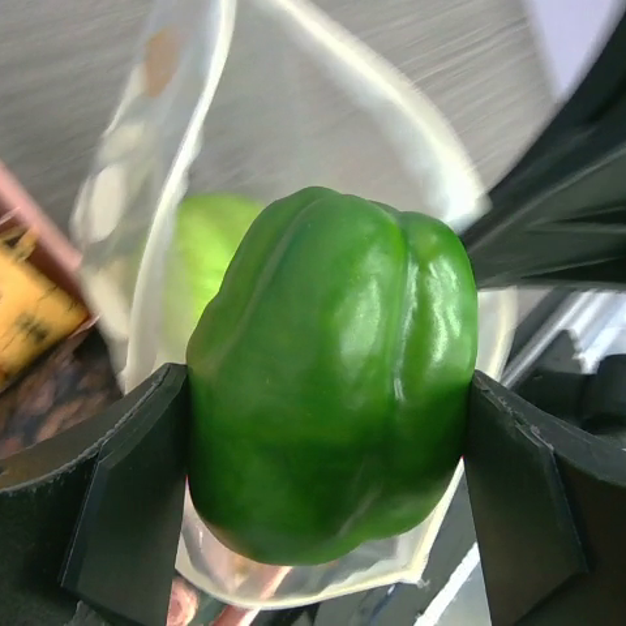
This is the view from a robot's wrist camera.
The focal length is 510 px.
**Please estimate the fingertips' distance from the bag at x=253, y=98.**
About 30.7 cm.

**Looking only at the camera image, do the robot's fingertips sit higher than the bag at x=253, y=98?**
No.

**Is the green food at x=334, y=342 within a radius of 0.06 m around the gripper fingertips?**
yes

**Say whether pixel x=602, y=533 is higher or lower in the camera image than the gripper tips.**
Lower.

